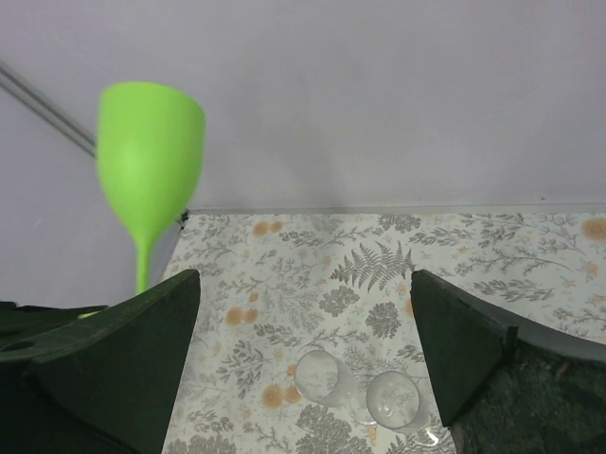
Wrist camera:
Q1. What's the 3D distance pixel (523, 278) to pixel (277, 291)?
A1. 42.7cm

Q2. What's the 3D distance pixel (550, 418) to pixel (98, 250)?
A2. 90.1cm

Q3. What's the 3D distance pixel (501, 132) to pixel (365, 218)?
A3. 29.6cm

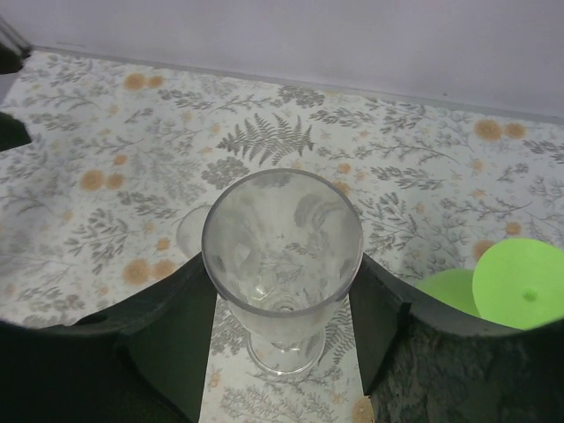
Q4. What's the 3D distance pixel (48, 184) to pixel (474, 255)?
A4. 66.9cm

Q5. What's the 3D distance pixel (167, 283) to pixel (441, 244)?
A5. 45.7cm

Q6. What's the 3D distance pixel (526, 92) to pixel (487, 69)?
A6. 8.1cm

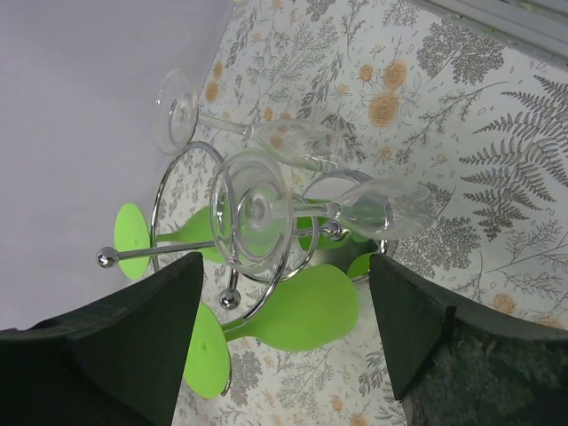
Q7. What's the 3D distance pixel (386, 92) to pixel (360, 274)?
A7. 22.3cm

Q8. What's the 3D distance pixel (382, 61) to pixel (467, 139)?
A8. 14.2cm

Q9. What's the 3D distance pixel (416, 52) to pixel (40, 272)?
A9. 82.4cm

